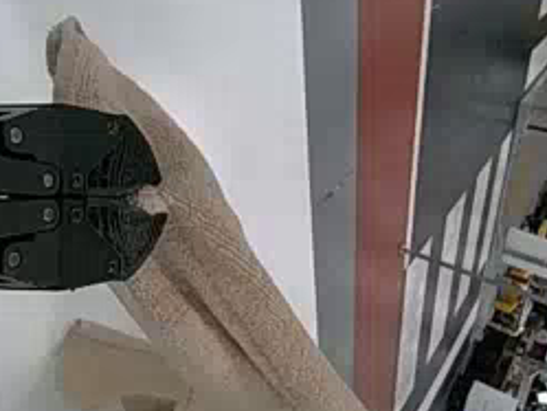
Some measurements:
How much more distant than the surface at x=67, y=407 is the surface at x=451, y=183? Answer: 12.7 ft
Which sits in front relative to the camera, the surface at x=387, y=376 or the surface at x=321, y=119? Answer: The surface at x=321, y=119
Which of the two, the surface at x=486, y=328 or the surface at x=71, y=341, is further from the camera? Answer: The surface at x=486, y=328
Find out if the surface at x=460, y=185 is farther than 7 ft from the camera Answer: Yes
